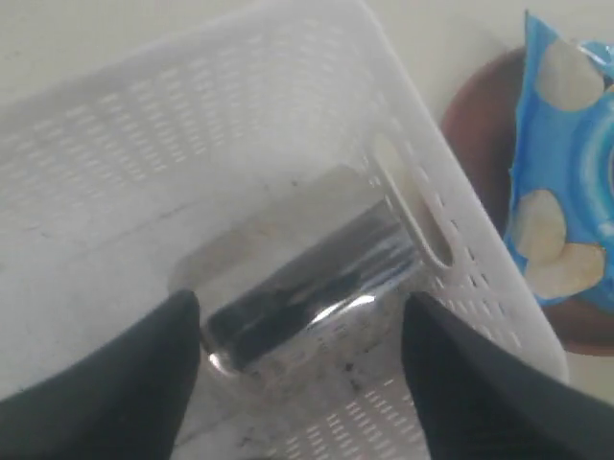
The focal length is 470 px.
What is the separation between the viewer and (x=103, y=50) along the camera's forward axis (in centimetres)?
25.4

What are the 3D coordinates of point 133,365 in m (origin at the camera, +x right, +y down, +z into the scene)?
(-0.028, 0.026, 0.079)

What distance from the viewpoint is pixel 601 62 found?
19.7 cm

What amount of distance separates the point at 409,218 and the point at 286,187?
0.066 m

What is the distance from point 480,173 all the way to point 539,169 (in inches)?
2.24

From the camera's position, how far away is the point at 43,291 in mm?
229

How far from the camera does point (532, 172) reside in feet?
0.627

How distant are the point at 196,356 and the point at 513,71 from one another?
8.73 inches

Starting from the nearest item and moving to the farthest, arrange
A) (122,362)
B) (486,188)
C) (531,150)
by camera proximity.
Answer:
1. (122,362)
2. (531,150)
3. (486,188)

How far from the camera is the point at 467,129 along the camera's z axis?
0.251m

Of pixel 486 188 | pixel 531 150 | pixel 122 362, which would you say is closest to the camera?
pixel 122 362

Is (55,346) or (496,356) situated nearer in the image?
(496,356)

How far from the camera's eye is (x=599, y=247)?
17.4 centimetres

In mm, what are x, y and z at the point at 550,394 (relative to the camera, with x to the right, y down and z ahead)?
(37, 28, 71)

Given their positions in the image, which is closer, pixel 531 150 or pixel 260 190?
pixel 531 150

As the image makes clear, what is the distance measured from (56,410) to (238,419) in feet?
0.594

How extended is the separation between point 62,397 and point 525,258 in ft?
0.558

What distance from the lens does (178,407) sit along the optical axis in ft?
0.338

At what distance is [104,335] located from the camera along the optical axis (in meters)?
0.229

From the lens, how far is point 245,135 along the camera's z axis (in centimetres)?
24.6

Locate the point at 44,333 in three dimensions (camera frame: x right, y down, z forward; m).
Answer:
(-0.125, 0.059, 0.228)

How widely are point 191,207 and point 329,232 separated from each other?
0.073 metres

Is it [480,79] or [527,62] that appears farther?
[480,79]
